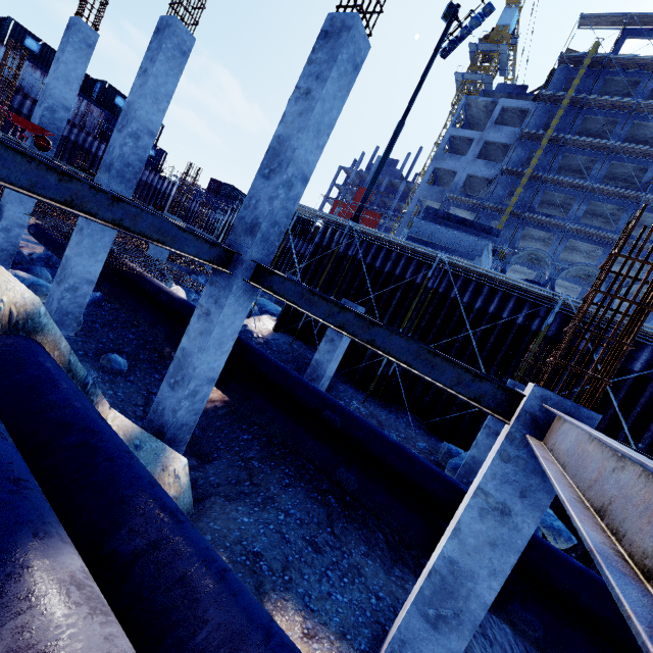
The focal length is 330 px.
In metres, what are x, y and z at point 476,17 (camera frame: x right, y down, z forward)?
(6.60, -13.54, 14.33)

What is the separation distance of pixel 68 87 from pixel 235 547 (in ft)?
44.7

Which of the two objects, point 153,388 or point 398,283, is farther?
point 398,283

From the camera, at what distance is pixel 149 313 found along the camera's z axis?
9.65 meters

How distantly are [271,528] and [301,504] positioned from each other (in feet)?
2.61

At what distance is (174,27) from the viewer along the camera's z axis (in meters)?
7.44

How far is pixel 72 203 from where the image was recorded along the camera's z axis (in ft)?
11.5

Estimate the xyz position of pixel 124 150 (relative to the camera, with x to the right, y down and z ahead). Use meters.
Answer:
(-4.76, -4.15, 7.71)

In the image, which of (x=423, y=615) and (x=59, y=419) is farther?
(x=423, y=615)

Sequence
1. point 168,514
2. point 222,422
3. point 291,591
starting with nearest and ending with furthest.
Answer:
point 168,514 → point 291,591 → point 222,422

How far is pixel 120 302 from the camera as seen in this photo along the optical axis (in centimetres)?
1021

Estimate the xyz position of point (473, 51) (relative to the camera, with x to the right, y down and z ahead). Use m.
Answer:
(22.25, -41.50, 49.28)

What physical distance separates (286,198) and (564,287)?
38.4 meters

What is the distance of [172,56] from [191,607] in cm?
1022

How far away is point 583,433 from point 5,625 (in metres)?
3.43

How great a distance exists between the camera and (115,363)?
9.52m

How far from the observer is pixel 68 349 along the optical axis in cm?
487

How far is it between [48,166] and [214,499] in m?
5.87

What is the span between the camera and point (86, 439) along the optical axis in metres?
3.08

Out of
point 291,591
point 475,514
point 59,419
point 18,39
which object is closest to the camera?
point 59,419

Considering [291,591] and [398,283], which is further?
[398,283]

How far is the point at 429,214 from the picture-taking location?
57.7 ft

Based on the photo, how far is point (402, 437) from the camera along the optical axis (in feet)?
35.7
